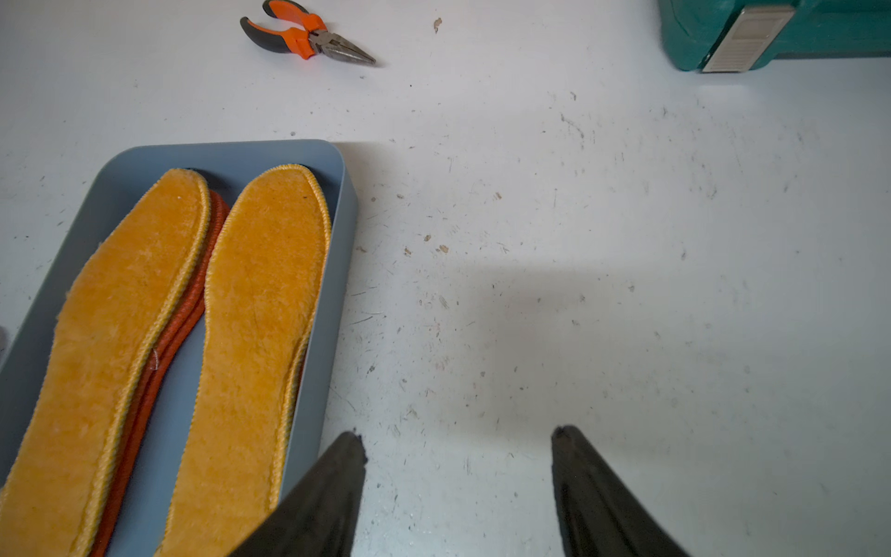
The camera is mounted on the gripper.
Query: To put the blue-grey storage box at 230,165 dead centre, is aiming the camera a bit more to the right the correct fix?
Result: No
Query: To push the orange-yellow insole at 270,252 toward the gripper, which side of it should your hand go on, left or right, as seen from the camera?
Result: Left
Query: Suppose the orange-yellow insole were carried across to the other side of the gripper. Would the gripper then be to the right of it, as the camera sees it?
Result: No
